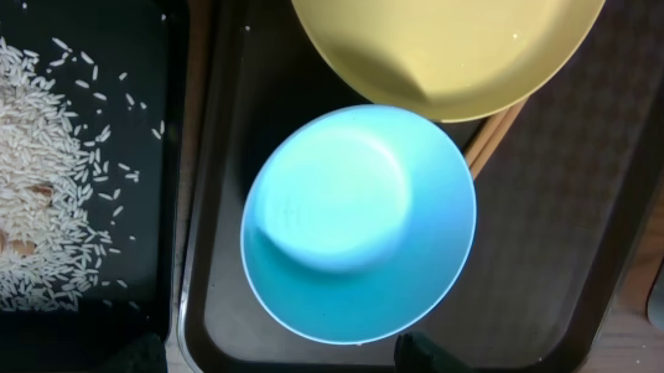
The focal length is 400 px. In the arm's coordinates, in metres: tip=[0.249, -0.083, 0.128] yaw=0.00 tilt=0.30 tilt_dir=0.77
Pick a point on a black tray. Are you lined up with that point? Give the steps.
Black tray: pixel (567, 180)
Spot straight below the gripper: (222, 212)
Gap right in the image ≈ 0.228 m
Gap up in the image ≈ 0.014 m
Image right, in the arm's axes = (cos(yaw), sin(yaw)) = (cos(0.00), sin(0.00)) = (1.000, 0.000)
Image up, in the arm's axes = (-sin(yaw), cos(yaw)) = (0.000, 1.000)
Move = gap right × image right + gap up × image up = 0.228 × (1.000, 0.000) + 0.014 × (0.000, 1.000) = (0.228, 0.014) m
New position = tip + move = (0.249, -0.083) + (0.228, 0.014) = (0.477, -0.069) m
Length of the move = √(0.228² + 0.014²) = 0.228 m
Lined up (within 0.02 m)? 0.228 ≥ 0.02, so no
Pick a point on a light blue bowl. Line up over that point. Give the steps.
Light blue bowl: pixel (358, 217)
Spot straight below the gripper: (222, 212)
Gap right in the image ≈ 0.080 m
Gap up in the image ≈ -0.005 m
Image right, in the arm's axes = (cos(yaw), sin(yaw)) = (cos(0.00), sin(0.00)) = (1.000, 0.000)
Image up, in the arm's axes = (-sin(yaw), cos(yaw)) = (0.000, 1.000)
Move = gap right × image right + gap up × image up = 0.080 × (1.000, 0.000) + (-0.005) × (0.000, 1.000) = (0.080, -0.005) m
New position = tip + move = (0.249, -0.083) + (0.080, -0.005) = (0.329, -0.088) m
Length of the move = √(0.080² + (-0.005)²) = 0.080 m
Lined up already (within 0.02 m)? 0.080 ≥ 0.02, so no
